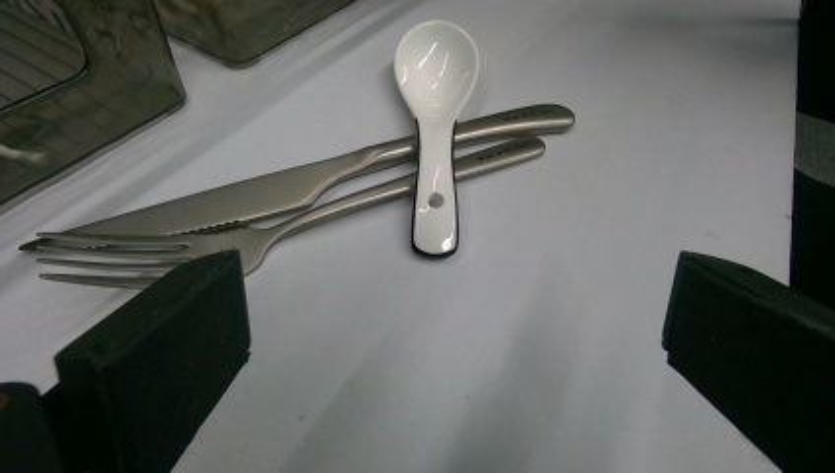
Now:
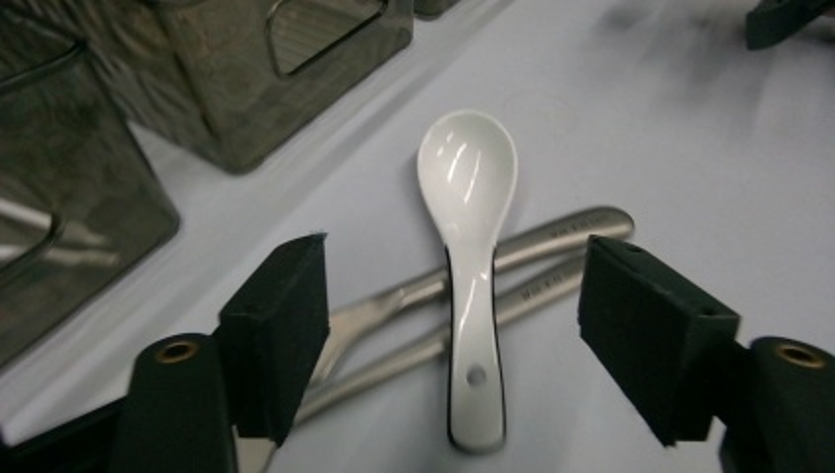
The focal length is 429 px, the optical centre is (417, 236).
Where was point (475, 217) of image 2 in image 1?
[441, 100]
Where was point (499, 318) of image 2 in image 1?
[457, 173]
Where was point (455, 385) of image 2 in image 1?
[418, 208]
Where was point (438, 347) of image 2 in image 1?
[406, 188]
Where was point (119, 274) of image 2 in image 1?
[133, 131]
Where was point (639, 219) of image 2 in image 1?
[579, 115]
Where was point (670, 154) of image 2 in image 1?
[612, 74]
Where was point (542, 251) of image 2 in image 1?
[496, 129]
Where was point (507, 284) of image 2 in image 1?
[465, 152]
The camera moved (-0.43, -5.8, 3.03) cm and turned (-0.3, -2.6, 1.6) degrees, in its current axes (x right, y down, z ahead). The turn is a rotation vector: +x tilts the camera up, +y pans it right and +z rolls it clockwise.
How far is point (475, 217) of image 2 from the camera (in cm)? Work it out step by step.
Match in image 1: (441, 100)
Lens distortion: small
With the camera's turn undone = (441, 100) rotated by (0.3, 2.6, -1.6) degrees = (457, 96)
Parallax in y = 96 - 217 = -121 px
Pixels from centre = 96 - 236 = -140 px
Depth = (focal length × move down - pixels from centre × move ahead) / parallax = (429 × (-5.8) - (-140) × 3.03) / (-121) = (-2488.2 - (-424.2)) / (-121) = -2064 / (-121) = 17.1 cm
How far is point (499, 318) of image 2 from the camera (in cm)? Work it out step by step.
Match in image 1: (457, 173)
Lens distortion: small
With the camera's turn undone = (457, 173) rotated by (0.3, 2.6, -1.6) degrees = (475, 169)
Parallax in y = 169 - 318 = -149 px
Pixels from centre = 169 - 236 = -67 px
Depth = (focal length × move down - pixels from centre × move ahead) / parallax = (429 × (-5.8) - (-67) × 3.03) / (-149) = (-2488.2 - (-203.01)) / (-149) = -2285.19 / (-149) = 15.3 cm
